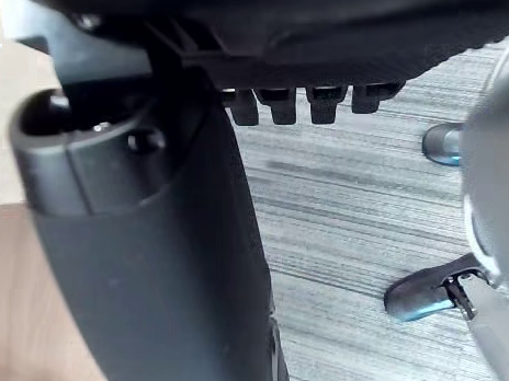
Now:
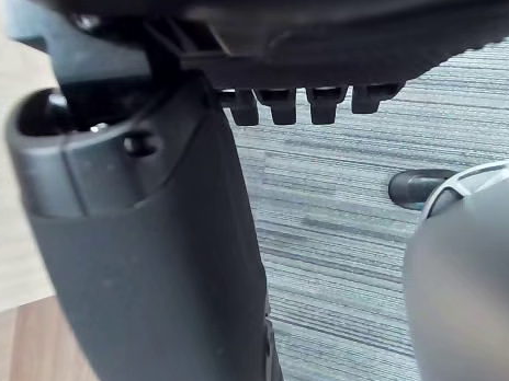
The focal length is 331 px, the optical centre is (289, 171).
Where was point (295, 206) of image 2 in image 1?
[261, 150]
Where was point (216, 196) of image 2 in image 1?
on the gripper
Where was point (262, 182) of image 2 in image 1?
hidden
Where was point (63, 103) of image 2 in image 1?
on the gripper
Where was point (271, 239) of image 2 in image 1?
hidden
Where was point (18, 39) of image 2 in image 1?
on the gripper
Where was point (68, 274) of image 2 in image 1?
on the gripper
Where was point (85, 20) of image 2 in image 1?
on the gripper
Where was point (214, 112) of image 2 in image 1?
on the gripper
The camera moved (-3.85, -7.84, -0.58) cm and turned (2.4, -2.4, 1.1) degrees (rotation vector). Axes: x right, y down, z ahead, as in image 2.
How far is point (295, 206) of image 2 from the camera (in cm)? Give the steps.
In image 1: (261, 150)
Lens distortion: small
Without the rotation = (261, 150) rotated by (-2.4, 2.4, -1.1) degrees = (275, 164)
Shift in y = 164 − 206 = -42 px
Pixels from centre = 164 − 171 = -7 px
Depth = (focal length × move down − pixels from centre × move ahead) / shift = (331 × (-7.84) − (-7) × (-0.58)) / (-42) = (-2595.04 − 4.06) / (-42) = -2599.1 / (-42) = 61.9 cm
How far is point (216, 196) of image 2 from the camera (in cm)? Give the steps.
In image 1: it moves with the camera, so can't triangulate
Depth ≈ 6.1 cm
